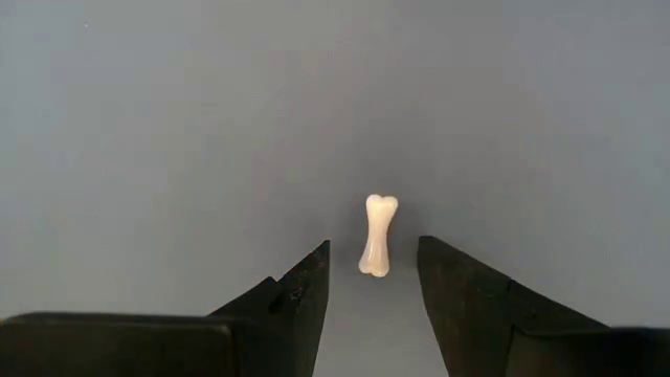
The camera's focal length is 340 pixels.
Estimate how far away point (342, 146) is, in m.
0.098
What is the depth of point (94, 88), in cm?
10.2
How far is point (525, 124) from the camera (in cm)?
9.3
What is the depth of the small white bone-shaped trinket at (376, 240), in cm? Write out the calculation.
True span ≈ 2.3 cm
Opposite edges: (373, 274), (382, 197)
Span in pixels = √((382 − 373)² + (274 − 197)²) = 78 px
Depth = focal length × true span ÷ span in pixels = 340 × 2.3 ÷ 78 = 10.0 cm
